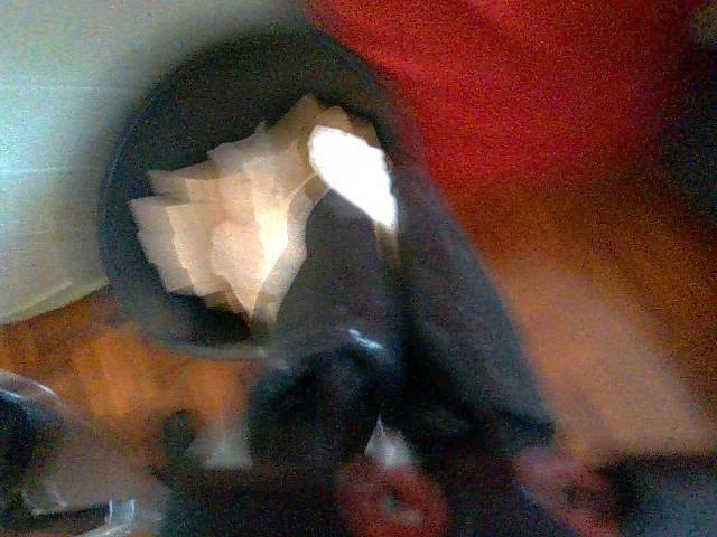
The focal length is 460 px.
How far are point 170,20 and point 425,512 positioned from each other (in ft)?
1.393

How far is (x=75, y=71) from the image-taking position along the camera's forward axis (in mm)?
368

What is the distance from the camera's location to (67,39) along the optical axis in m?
0.345

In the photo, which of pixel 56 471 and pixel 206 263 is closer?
pixel 56 471

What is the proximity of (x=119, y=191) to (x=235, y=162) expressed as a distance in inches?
4.57

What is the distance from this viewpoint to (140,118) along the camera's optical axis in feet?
1.387

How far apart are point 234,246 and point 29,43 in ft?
0.773

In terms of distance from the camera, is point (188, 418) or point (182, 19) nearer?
point (182, 19)

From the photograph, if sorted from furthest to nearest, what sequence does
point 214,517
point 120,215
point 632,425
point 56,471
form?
point 632,425, point 120,215, point 56,471, point 214,517

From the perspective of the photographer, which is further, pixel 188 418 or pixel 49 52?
pixel 188 418

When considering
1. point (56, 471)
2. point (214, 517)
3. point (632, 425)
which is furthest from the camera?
point (632, 425)

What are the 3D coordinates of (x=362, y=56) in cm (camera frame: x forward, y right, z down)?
(37.6, 0.4, -17.3)

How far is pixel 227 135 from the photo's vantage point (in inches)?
18.58

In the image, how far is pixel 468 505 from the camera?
0.063 metres

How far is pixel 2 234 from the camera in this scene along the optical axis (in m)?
0.470

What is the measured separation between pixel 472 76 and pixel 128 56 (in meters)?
0.289

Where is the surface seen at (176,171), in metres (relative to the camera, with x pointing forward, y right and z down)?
(0.478, -0.193, -0.097)

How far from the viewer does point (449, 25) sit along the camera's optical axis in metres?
0.323

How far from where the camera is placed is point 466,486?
6.6 cm

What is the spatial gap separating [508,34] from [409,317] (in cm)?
34.7

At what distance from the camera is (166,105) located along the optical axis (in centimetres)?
42.9

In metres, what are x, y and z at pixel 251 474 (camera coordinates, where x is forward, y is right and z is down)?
(0.062, -0.015, 0.029)

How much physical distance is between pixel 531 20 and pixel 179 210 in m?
0.376
